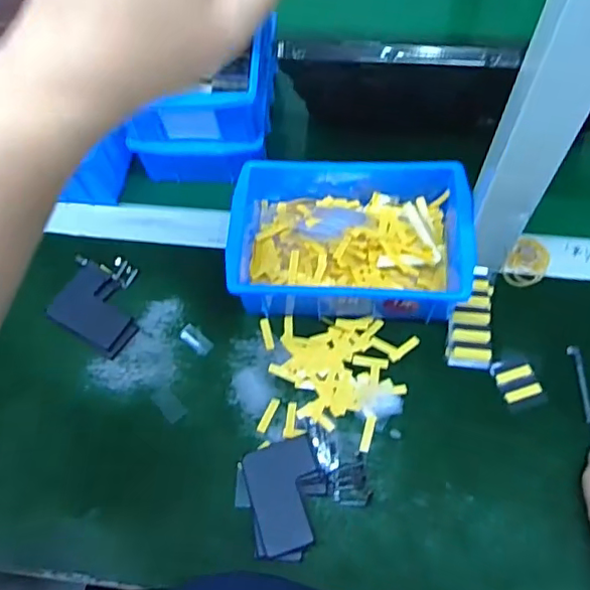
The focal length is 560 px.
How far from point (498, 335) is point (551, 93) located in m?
0.223

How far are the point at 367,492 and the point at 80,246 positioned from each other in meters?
0.352

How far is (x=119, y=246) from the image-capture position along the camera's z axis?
1.785 feet

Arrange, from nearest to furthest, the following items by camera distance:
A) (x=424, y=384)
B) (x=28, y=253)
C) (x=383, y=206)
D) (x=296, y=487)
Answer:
(x=28, y=253) < (x=296, y=487) < (x=424, y=384) < (x=383, y=206)

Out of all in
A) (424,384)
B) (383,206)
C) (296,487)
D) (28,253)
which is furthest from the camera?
(383,206)

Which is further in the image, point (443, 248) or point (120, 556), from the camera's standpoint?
point (443, 248)

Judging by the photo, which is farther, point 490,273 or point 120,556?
point 490,273

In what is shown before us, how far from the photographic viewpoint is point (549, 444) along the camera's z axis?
1.455 ft

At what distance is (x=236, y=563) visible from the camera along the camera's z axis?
0.421 metres

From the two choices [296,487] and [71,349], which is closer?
[296,487]

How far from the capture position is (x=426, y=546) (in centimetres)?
42.0

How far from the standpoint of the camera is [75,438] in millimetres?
468

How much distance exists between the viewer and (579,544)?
1.337 ft

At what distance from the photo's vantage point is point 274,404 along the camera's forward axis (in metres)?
0.474

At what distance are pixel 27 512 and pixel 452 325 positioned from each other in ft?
1.251

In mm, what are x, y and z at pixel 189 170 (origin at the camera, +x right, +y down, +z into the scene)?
(-107, -126, 566)

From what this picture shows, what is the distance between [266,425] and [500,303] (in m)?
0.237

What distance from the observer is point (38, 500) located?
442 mm

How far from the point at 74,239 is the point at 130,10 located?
0.403 m

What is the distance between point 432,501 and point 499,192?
242 mm

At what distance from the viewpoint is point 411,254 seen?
49.5 cm

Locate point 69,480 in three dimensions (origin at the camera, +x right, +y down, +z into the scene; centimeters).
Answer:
(-18.2, 15.1, 45.2)

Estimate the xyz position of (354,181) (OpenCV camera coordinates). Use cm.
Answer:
(5.7, -10.9, 53.5)
